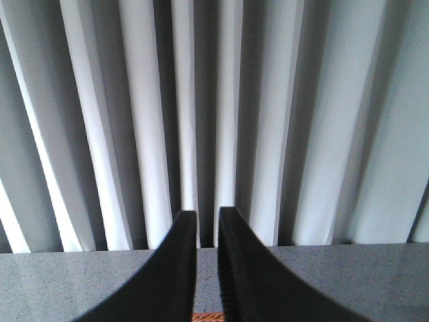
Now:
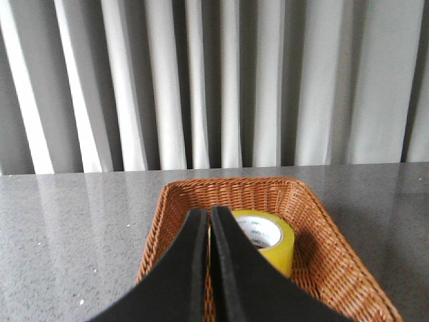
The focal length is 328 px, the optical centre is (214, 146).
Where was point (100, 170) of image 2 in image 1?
[80, 250]
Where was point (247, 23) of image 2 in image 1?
[245, 105]
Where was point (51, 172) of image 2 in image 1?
[28, 252]
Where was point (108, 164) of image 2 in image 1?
[89, 242]
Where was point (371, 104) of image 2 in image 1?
[381, 190]
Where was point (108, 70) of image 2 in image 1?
[85, 147]
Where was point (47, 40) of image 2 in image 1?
[10, 119]
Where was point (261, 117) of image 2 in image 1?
[257, 200]
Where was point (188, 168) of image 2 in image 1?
hidden
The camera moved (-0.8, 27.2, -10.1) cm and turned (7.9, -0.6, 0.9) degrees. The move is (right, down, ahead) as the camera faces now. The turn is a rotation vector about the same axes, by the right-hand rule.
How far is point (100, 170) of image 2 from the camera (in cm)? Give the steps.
Same point in image 1: (80, 250)
Lens distortion: small
Without the rotation = (80, 250) rotated by (-7.9, 0.6, -0.9) degrees = (79, 304)
Shift in y = 304 - 170 = 134 px
Pixels from centre = 304 - 146 = 158 px
Depth = (focal length · move down - pixels from centre · move ahead) / shift = (328 · 27.2 - 158 · (-10.1)) / 134 = (8921.6 - (-1595.8)) / 134 = 10517.4 / 134 = 78.5 cm
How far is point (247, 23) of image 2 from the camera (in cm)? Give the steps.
Same point in image 1: (245, 105)
Lens distortion: small
Without the rotation = (245, 105) rotated by (-7.9, 0.6, -0.9) degrees = (248, 150)
Shift in y = 150 - 23 = 127 px
Pixels from centre = 150 - 146 = 4 px
Depth = (focal length · move down - pixels from centre · move ahead) / shift = (328 · 27.2 - 4 · (-10.1)) / 127 = (8921.6 - (-40.4)) / 127 = 8962 / 127 = 70.6 cm
